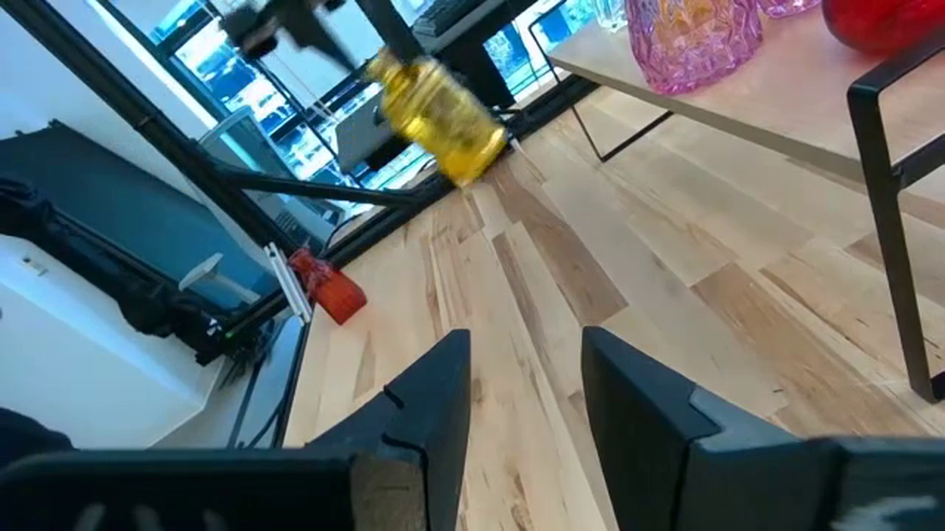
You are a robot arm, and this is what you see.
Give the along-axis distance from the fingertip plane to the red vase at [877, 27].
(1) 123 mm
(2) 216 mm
1
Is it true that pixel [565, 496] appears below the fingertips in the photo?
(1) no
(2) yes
2
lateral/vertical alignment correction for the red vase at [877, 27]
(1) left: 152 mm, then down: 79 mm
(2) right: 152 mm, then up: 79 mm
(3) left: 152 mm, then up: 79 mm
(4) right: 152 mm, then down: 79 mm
2
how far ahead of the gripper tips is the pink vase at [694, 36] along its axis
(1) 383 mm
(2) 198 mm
2
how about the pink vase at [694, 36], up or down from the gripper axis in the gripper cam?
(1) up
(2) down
1
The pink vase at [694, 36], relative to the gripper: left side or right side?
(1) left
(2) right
2
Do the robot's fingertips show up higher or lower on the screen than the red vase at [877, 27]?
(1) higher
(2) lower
2
